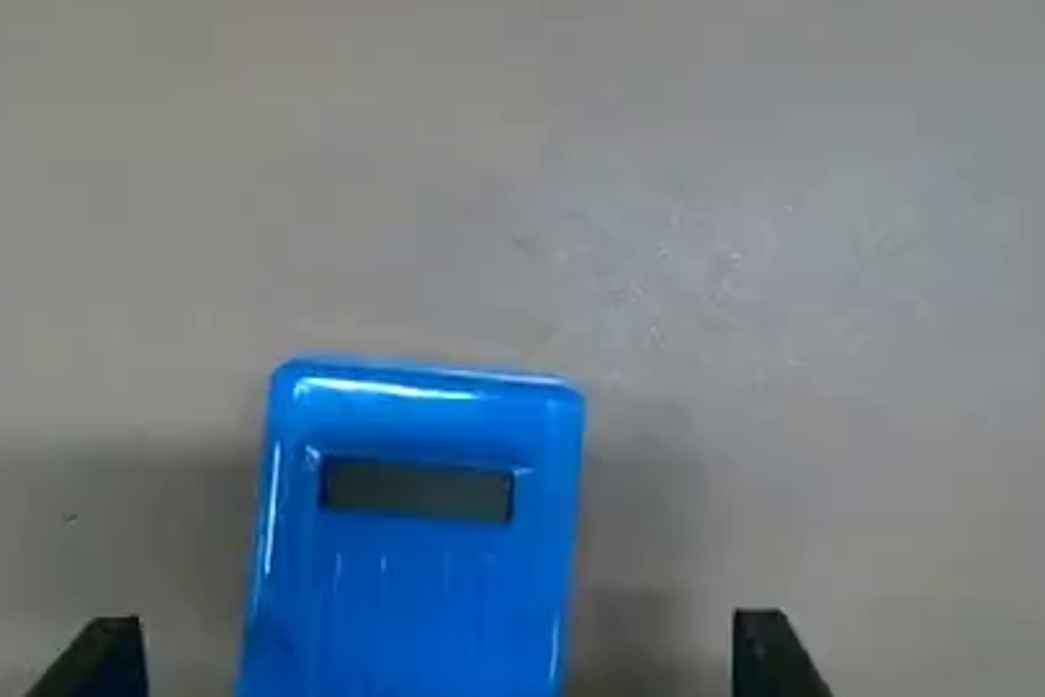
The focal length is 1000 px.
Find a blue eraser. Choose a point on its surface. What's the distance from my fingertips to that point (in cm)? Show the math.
Where the fingertips would meet: at (448, 621), depth ≈ 15.6 cm
Blue eraser: at (405, 639), depth ≈ 15.1 cm
Forward = object depth - fingertip depth = 15.1 - 15.6 = -0.5 cm
Right of the fingertips ≈ -0.6 cm
Down from the fingertips ≈ 0.1 cm
Distance = sqrt(forward^2 + right^2 + down^2) = sqrt((-0.5)^2 + (-0.6)^2 + 0.1^2) = 0.8 cm
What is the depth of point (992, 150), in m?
0.19
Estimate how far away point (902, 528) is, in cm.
18.4
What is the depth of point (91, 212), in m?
0.20
